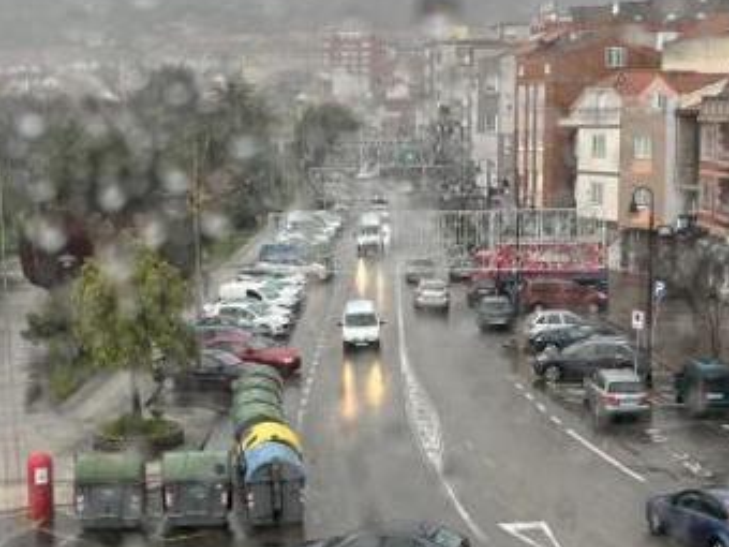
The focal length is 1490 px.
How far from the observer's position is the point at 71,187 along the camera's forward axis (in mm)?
54219

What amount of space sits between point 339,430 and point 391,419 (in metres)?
1.54

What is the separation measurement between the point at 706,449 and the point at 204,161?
155 ft

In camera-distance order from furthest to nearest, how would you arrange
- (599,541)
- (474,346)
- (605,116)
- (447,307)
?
(605,116), (447,307), (474,346), (599,541)

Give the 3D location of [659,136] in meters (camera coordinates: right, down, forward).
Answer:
(11.74, -5.44, 60.10)

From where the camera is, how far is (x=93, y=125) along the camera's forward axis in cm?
6816

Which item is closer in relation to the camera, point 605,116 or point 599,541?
point 599,541

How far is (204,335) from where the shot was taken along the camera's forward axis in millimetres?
38662

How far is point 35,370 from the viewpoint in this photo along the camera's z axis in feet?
123

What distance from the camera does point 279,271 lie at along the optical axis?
5769 cm

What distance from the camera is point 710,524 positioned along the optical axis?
20.4 meters

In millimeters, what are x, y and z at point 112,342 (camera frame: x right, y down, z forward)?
(-4872, 1330, 28727)

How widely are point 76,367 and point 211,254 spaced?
108 ft

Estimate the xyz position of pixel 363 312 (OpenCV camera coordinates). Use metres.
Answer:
(-0.03, 1.12, 42.83)

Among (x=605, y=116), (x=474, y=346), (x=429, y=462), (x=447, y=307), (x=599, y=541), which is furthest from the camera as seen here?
(x=605, y=116)

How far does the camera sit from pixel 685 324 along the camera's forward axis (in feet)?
147

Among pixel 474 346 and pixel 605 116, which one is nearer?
pixel 474 346

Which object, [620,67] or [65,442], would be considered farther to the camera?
[620,67]

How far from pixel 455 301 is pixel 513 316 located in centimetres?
819

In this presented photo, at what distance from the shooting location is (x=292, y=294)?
168 ft

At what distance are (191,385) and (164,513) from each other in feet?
38.9

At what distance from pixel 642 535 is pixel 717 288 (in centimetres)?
2135

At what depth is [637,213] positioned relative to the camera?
6006 centimetres
